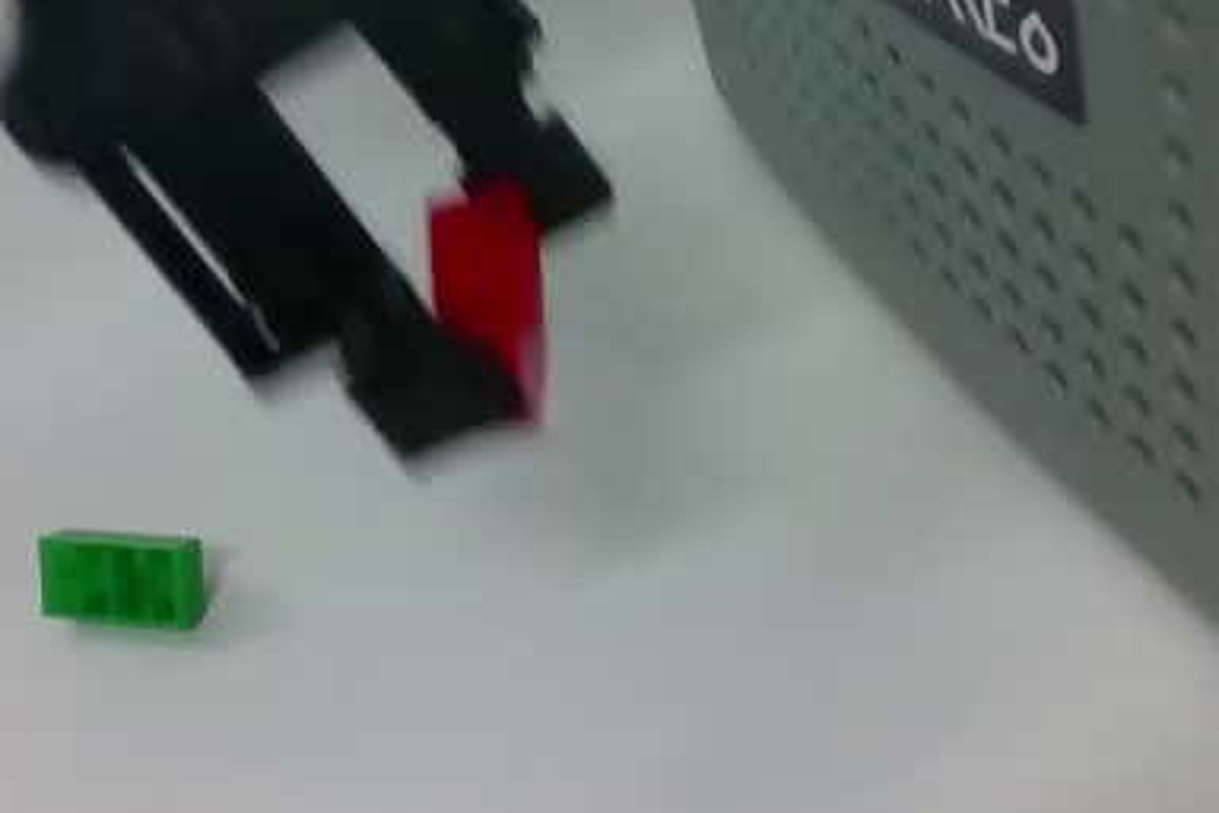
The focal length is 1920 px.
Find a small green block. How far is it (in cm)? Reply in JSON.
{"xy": [106, 576], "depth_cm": 37.3}
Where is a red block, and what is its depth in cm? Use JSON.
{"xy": [477, 233], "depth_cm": 31.5}
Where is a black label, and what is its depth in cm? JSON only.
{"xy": [979, 1], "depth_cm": 27.6}
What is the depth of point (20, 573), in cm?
39.6
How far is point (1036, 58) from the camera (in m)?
0.268
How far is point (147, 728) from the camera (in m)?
0.355
